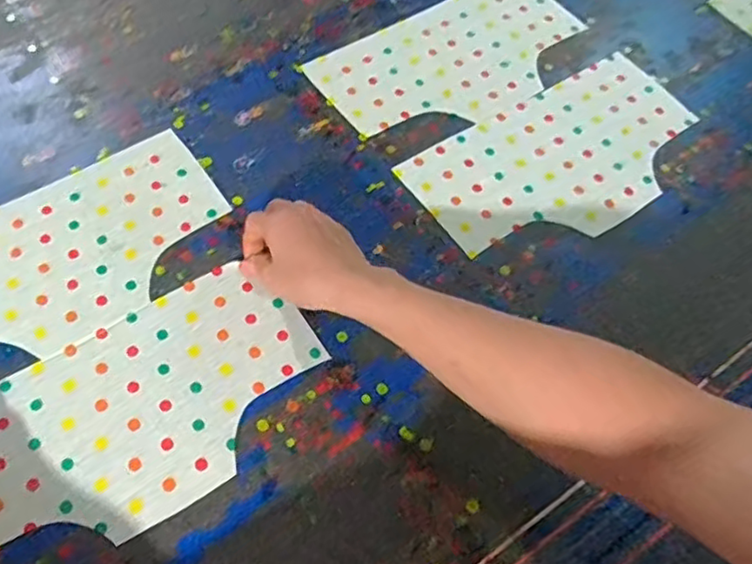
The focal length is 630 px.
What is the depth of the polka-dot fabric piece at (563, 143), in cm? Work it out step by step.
Endpoints: (443, 228), (684, 106)
Actual size ~ 27.5 cm
Apparent size = sqrt((684 - 443)**2 + (228 - 106)**2) = 270 px
Depth = focal length * actual size / apparent size = 630 * 27.5 / 270 = 64.2 cm
